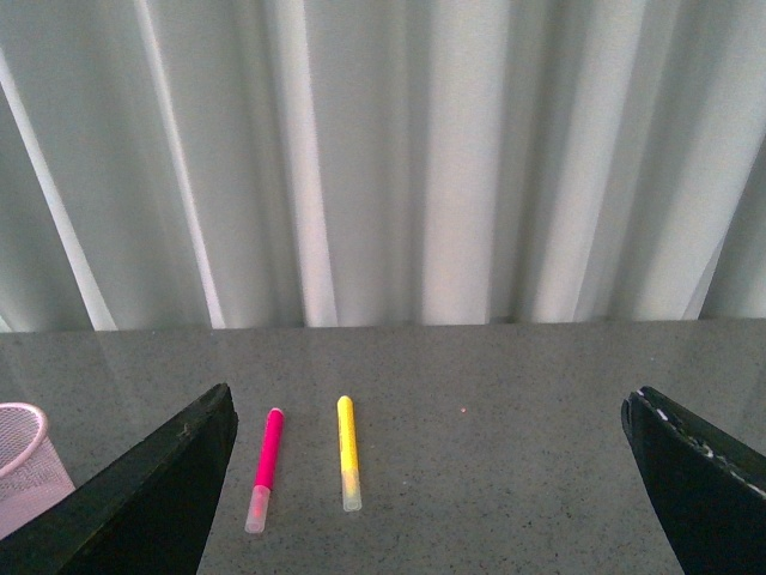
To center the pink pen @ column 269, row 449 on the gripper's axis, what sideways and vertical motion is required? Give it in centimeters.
left by 11.6 centimeters, then down by 28.3 centimeters
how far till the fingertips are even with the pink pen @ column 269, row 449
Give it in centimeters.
approximately 23.8 centimeters
